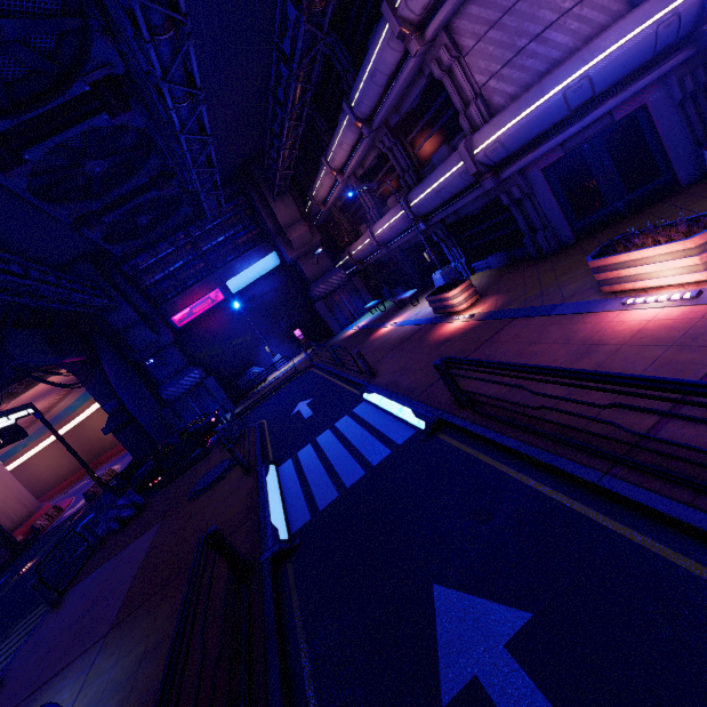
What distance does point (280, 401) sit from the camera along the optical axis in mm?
19170

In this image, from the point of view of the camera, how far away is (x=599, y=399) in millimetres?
5144

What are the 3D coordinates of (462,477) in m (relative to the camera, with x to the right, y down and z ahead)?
(1.69, 1.94, 5.71)

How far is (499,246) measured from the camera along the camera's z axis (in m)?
15.1

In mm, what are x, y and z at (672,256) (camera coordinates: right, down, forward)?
(5343, -1626, 6160)

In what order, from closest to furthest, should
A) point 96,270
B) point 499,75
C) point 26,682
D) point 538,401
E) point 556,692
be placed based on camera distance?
1. point 556,692
2. point 538,401
3. point 26,682
4. point 499,75
5. point 96,270

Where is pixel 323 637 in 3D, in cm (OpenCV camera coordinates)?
(-38, 361, 463)

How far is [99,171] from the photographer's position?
13.4m

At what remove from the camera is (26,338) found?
18.6 metres

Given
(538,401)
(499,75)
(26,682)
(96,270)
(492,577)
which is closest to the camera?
(492,577)

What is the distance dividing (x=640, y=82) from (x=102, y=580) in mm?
20004

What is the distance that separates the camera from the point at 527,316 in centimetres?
910

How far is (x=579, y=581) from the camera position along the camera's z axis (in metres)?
3.47

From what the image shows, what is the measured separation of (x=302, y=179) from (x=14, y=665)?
95.7 ft

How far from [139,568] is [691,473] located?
39.3 ft

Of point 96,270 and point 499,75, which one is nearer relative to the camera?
point 499,75

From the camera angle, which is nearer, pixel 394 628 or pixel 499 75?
pixel 394 628

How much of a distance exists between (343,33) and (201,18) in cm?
585

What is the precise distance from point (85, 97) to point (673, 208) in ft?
56.1

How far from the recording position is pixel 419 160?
52.3 feet

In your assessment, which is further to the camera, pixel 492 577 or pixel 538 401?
pixel 538 401

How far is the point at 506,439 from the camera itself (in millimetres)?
5569

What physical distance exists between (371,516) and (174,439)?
15526mm
